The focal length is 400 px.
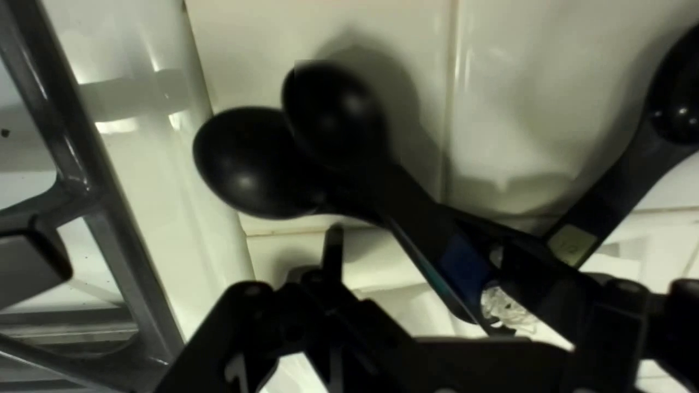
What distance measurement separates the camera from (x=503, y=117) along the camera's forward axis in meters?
0.14

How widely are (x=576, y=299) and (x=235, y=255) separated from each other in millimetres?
128

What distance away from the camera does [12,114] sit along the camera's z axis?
0.17 metres

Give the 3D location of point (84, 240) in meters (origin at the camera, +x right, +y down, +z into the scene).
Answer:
(-0.140, 0.022, 0.211)

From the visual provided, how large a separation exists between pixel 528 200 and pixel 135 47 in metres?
0.15

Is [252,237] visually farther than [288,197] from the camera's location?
Yes

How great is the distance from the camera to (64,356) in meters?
0.19

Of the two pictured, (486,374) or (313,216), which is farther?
(313,216)

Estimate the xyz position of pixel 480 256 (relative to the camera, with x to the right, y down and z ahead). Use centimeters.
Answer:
(4.3, 1.9, 13.4)

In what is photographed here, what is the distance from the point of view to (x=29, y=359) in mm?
177

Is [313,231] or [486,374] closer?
[486,374]

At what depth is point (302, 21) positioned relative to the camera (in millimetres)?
123

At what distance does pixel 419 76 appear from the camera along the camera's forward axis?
0.13 metres

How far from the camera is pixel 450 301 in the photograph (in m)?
0.13

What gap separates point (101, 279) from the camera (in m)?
0.23

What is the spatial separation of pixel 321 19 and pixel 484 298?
10.4cm

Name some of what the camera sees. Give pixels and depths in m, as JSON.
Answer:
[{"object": "stove grates", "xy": [82, 180], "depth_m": 0.151}]

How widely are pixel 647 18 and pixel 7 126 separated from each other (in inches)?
9.64
